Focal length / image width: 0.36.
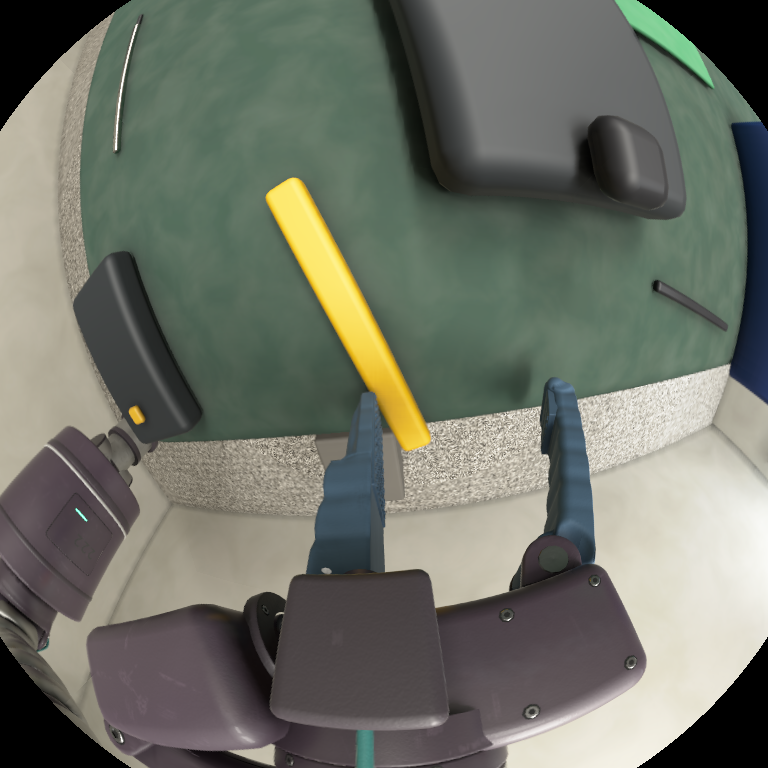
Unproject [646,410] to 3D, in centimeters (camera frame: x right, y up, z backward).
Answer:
(153.3, -15.5, -109.8)

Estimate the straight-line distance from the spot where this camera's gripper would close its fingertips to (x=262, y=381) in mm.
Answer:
100

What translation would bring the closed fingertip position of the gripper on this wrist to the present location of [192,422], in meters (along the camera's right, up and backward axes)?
(-0.169, -0.014, -0.004)

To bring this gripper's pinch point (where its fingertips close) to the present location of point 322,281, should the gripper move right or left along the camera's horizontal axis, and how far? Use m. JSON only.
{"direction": "left", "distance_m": 0.035}

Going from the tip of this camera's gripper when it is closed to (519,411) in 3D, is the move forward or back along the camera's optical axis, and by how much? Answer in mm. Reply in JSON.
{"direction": "forward", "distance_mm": 894}

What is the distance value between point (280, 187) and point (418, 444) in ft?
0.69

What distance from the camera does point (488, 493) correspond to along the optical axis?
4.400ft

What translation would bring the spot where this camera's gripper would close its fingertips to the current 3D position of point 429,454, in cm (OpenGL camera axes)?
(20.7, -29.6, -100.3)

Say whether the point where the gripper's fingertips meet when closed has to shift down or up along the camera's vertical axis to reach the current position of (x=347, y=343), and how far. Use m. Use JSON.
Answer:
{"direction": "up", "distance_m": 0.047}

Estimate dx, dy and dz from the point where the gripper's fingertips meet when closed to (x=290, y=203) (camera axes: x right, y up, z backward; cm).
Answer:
(-5.3, 13.0, 6.6)

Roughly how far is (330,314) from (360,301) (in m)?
0.02

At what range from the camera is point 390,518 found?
1379 millimetres

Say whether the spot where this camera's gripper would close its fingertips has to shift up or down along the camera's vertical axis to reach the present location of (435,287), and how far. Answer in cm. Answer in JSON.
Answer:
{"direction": "up", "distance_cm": 8.6}

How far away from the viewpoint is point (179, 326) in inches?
7.46

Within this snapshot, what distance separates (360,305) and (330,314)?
0.02 meters

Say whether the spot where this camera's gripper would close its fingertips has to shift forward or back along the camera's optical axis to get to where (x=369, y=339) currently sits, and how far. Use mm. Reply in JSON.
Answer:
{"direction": "back", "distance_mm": 26}

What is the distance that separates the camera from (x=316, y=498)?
1.37 metres

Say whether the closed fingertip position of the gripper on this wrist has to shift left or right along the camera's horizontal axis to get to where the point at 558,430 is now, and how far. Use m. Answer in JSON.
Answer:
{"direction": "right", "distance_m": 0.098}

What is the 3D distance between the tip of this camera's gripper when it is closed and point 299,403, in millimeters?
69

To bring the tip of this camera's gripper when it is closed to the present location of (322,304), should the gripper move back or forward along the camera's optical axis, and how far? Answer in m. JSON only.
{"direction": "back", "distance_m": 0.034}
